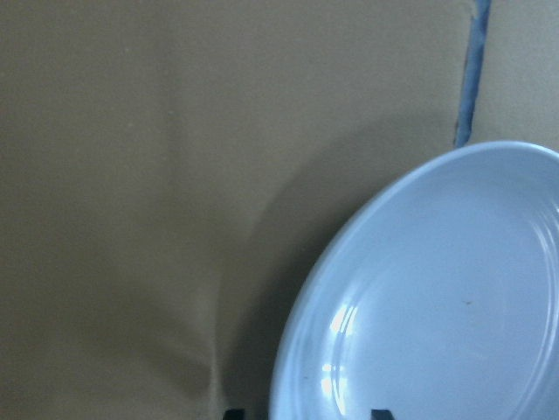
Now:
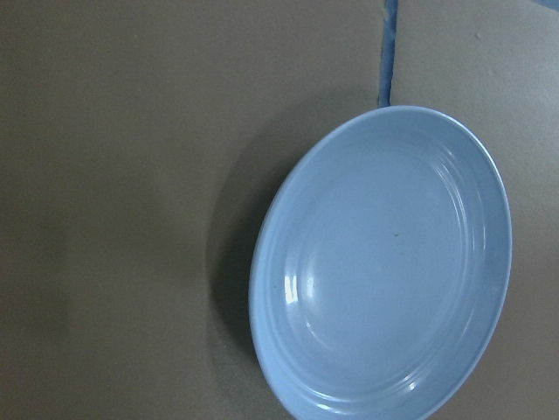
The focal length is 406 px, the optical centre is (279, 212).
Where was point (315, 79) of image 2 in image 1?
[374, 101]
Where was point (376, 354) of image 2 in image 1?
out of view
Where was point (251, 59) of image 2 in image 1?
[288, 77]
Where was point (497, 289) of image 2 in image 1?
out of view
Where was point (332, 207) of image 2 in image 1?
[387, 272]
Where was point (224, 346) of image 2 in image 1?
out of view
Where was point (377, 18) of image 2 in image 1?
[462, 16]
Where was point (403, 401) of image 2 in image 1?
out of view
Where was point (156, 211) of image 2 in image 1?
[152, 286]
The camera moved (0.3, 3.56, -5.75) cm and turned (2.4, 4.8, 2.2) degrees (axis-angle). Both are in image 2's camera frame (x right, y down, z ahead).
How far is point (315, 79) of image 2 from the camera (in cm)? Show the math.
Same point in image 1: (374, 101)
Lens distortion: small
With the camera's turn undone = (374, 101) rotated by (-2.4, -4.8, -2.2) degrees = (334, 118)
Parallax in y = 118 - 79 = 39 px
Pixels from centre = 118 - 212 = -94 px
Depth = (focal length * move down - pixels from centre * move ahead) / parallax = (406 * 3.56 - (-94) * (-5.75)) / 39 = (1445.36 - 540.5) / 39 = 904.86 / 39 = 23.2 cm
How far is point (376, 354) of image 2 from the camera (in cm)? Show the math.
Same point in image 1: out of view, so can't triangulate
Depth: about 27.0 cm
